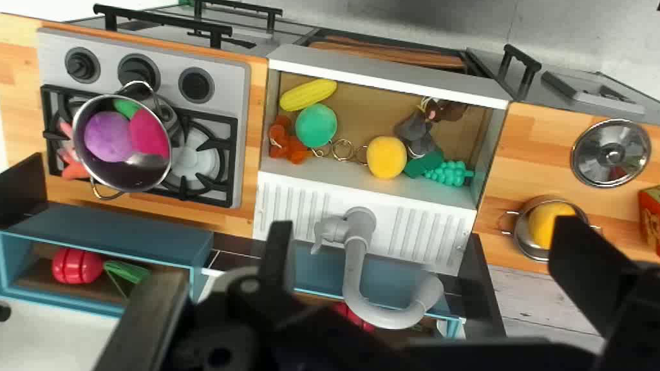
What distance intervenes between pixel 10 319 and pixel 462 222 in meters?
1.81

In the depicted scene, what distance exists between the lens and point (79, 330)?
174.6 cm

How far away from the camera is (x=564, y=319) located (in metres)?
0.59

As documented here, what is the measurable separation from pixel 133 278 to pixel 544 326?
21.05 inches

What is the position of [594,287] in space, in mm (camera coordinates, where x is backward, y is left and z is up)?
(-137, -79, -30)

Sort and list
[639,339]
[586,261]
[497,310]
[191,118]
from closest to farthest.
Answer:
1. [639,339]
2. [586,261]
3. [497,310]
4. [191,118]

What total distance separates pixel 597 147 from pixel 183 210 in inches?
23.43

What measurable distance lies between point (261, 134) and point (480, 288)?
14.67 inches

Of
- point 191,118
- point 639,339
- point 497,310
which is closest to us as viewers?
point 639,339

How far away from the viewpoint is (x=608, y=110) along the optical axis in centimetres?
62.5

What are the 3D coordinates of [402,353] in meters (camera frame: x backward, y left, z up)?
(-0.089, -0.014, -0.032)

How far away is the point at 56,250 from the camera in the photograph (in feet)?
2.16

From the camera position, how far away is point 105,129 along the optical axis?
0.63 metres

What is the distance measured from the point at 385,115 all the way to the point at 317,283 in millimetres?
277

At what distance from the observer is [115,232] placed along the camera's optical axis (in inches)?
25.53

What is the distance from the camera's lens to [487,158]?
650 mm

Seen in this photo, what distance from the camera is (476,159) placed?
0.69m

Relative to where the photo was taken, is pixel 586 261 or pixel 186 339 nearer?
pixel 186 339

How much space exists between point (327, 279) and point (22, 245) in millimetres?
407

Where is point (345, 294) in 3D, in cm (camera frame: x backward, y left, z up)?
(-53.0, -1.8, -12.2)

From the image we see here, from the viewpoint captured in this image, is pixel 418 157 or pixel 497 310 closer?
pixel 497 310

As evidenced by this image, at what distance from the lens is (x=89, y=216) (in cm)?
68.7

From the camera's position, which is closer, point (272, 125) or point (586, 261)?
point (586, 261)
